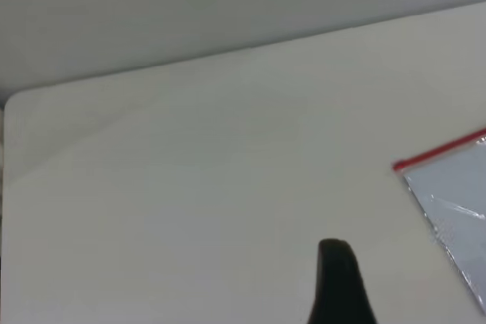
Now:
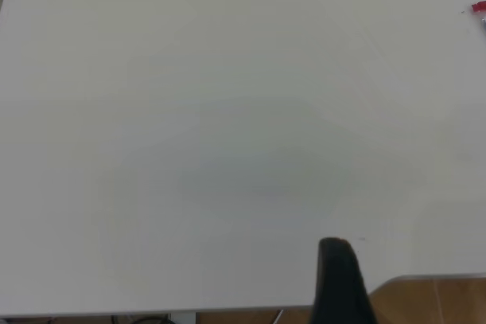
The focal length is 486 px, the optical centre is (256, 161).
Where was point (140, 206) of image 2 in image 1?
out of view
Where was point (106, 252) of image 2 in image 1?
out of view
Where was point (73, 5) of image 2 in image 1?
[65, 222]
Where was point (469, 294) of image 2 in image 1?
hidden
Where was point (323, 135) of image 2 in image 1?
[292, 313]
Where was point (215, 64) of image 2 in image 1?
[195, 258]
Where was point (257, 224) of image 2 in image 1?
out of view
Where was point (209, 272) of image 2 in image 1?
out of view
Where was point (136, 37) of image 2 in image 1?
[124, 244]
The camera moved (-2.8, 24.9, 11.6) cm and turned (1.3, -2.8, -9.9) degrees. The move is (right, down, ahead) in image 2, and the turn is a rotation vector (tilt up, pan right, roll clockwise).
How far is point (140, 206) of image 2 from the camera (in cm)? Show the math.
In image 1: out of view, so can't triangulate
Depth by eye ~ 48.8 cm
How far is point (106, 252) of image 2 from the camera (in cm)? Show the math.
In image 1: out of view, so can't triangulate
Depth by eye ~ 46.9 cm
